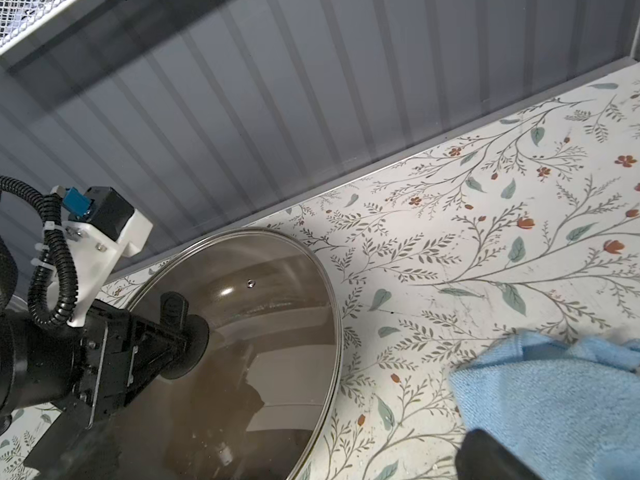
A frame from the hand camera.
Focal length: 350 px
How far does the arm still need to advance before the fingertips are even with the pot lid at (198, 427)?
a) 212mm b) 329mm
a
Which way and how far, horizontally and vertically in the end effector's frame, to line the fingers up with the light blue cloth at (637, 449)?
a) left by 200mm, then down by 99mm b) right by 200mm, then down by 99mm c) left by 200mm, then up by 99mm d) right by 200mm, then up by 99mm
b
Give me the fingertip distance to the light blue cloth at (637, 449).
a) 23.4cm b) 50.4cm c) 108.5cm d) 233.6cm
a
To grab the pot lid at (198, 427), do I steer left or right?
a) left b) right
a
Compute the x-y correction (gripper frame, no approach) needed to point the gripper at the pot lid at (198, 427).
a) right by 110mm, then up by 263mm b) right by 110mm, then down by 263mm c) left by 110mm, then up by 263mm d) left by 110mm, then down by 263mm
d
